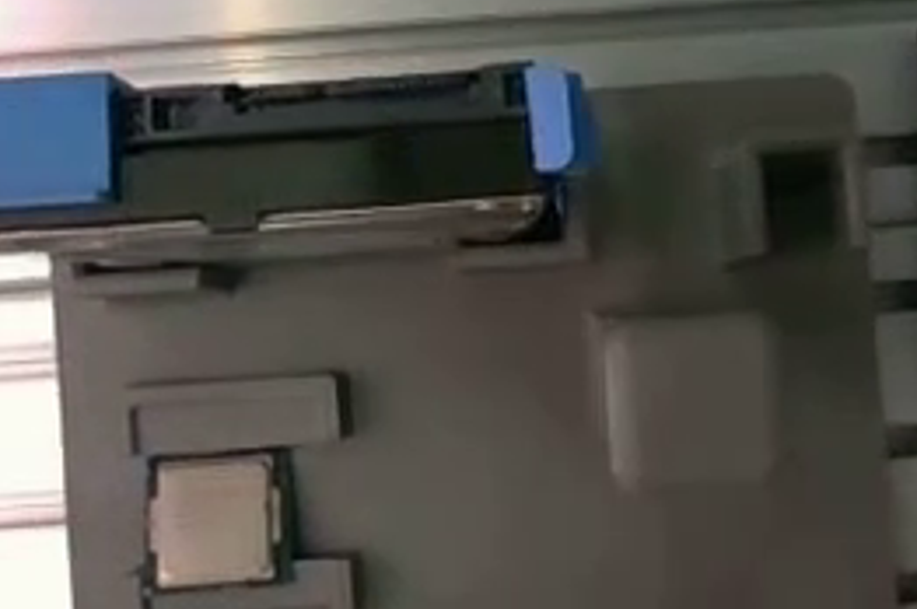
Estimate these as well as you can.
**Question:** Does the small chip at (215, 512) measure wider than 7 cm across? Write 1 for yes and 0 for no.
**Answer:** 0

